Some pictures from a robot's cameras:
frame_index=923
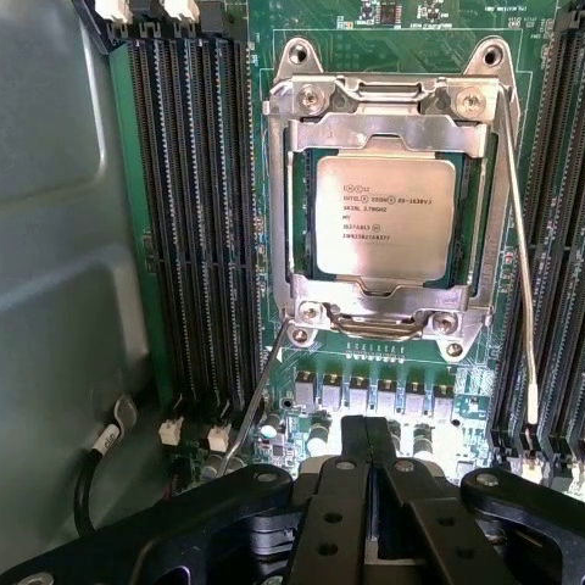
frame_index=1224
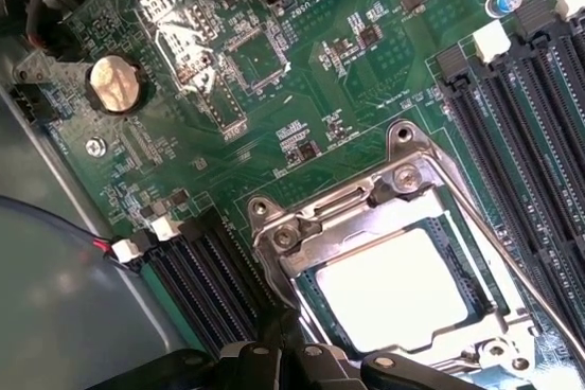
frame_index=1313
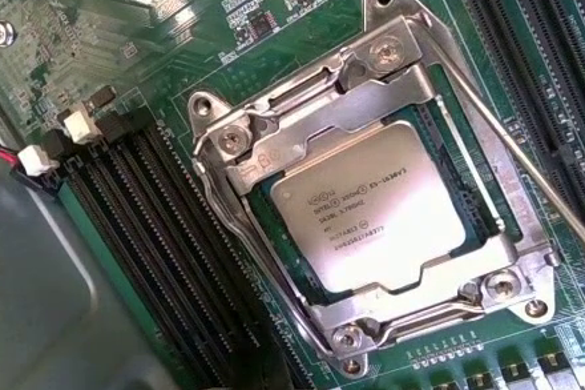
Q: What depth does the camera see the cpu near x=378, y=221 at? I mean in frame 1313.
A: 144 mm
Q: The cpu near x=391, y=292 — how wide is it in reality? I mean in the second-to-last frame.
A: 43 mm
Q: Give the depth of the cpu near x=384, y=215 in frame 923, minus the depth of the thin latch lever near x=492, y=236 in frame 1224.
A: 27 mm
